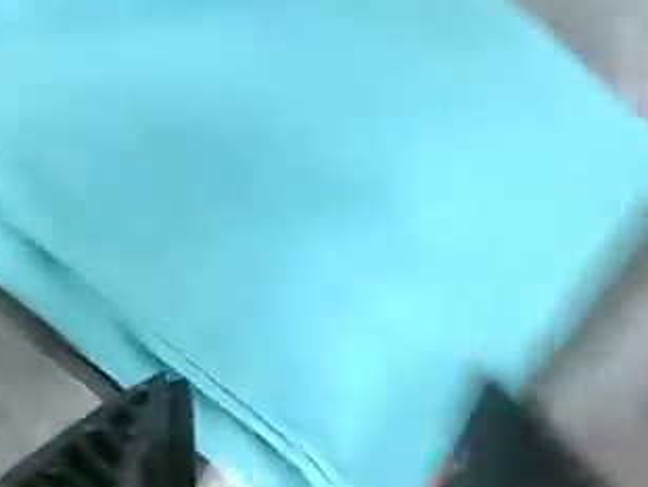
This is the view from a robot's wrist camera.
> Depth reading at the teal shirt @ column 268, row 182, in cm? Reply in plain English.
The camera is 24.5 cm from the teal shirt @ column 268, row 182.
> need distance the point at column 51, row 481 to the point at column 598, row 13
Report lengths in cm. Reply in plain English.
It's about 27.4 cm.
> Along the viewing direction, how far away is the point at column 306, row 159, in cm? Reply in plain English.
Around 24.9 cm.
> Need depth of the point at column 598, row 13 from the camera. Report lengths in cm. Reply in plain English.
Somewhere near 32.7 cm.
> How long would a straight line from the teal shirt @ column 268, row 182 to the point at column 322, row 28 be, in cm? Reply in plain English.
About 4.3 cm apart.
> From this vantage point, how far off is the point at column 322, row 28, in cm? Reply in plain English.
I'd estimate 25.1 cm.
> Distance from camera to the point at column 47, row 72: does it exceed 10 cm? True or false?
True.
